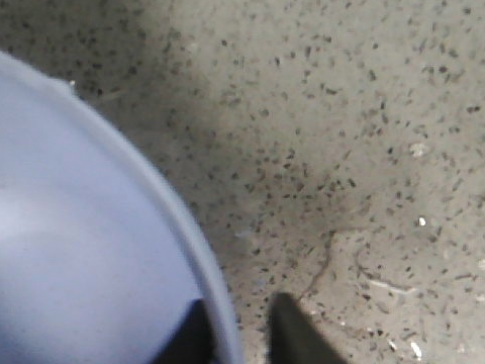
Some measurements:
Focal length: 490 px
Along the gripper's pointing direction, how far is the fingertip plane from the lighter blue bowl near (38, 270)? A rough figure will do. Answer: The lighter blue bowl near (38, 270): 0.04 meters.
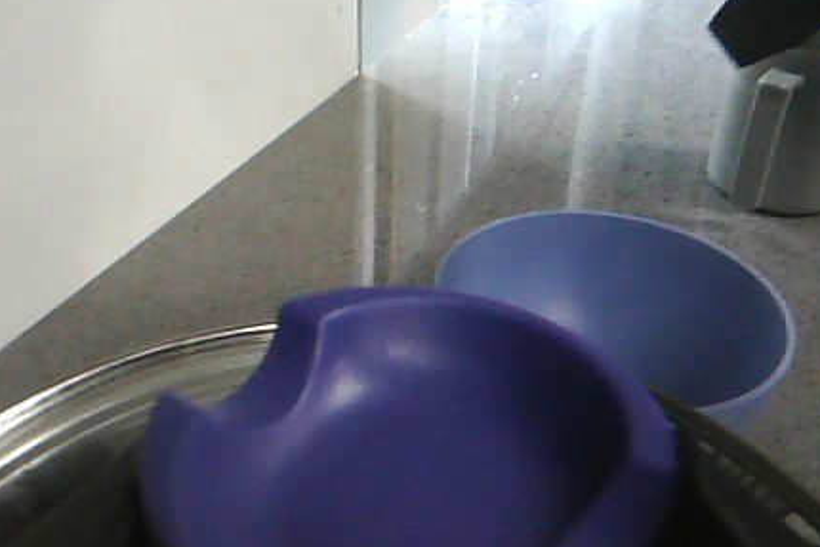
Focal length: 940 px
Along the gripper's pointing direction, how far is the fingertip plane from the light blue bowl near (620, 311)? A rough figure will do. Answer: The light blue bowl near (620, 311): 0.32 meters.
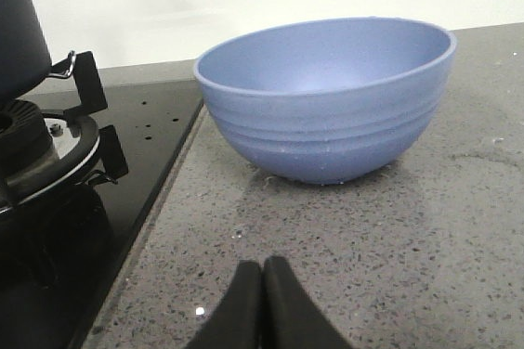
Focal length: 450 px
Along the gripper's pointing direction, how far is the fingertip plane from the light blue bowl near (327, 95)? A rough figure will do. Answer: The light blue bowl near (327, 95): 0.10 meters.
